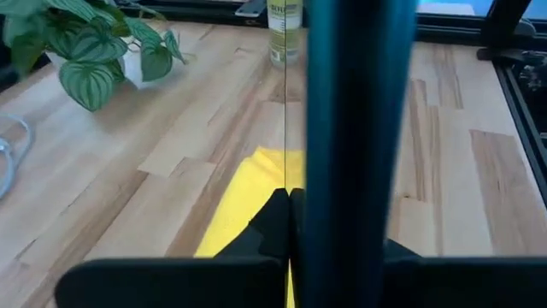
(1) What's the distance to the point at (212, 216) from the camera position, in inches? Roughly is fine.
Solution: I'd say 11 in.
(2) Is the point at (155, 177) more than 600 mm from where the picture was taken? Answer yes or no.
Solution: No
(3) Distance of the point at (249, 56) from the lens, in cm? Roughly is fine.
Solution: About 48 cm from the camera.
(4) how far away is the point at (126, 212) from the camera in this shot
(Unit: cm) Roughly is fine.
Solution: Estimated at 28 cm.
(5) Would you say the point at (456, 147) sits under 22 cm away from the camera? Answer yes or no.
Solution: No
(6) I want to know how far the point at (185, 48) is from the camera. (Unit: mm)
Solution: 510 mm from the camera.
